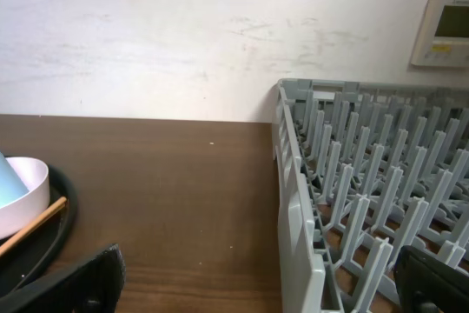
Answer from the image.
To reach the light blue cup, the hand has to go left.
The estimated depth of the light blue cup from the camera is 305 millimeters.
